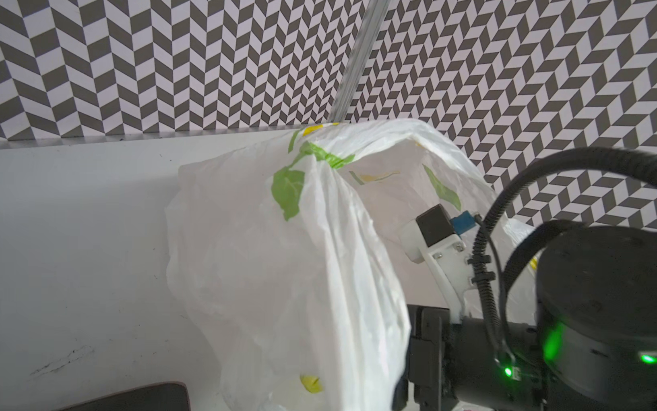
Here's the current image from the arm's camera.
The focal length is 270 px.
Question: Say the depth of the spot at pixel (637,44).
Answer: around 375 millimetres

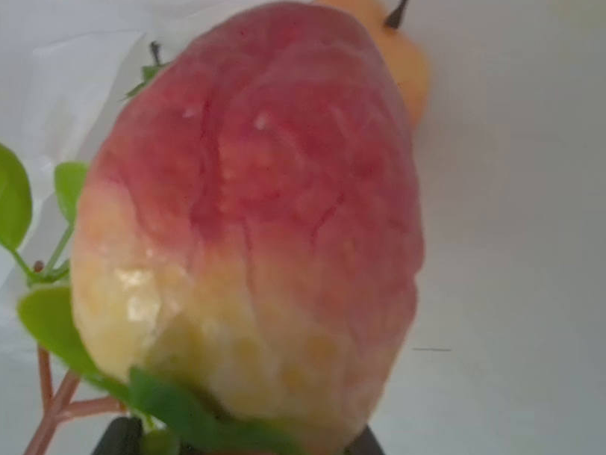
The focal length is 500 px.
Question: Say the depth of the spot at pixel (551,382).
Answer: around 179 millimetres

